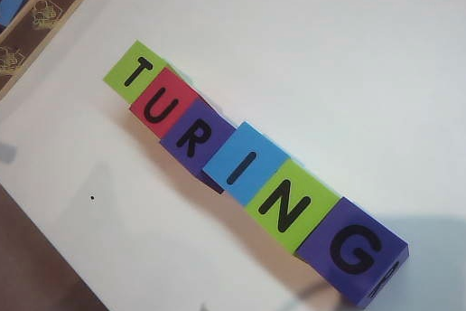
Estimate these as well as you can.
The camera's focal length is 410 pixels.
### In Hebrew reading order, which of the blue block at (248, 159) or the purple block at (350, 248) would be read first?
The purple block

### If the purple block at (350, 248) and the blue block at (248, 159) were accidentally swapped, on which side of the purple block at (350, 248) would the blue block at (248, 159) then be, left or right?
Right

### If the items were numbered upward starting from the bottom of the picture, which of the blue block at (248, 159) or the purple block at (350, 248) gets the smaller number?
The purple block

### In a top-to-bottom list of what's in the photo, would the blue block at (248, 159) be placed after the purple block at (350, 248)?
No

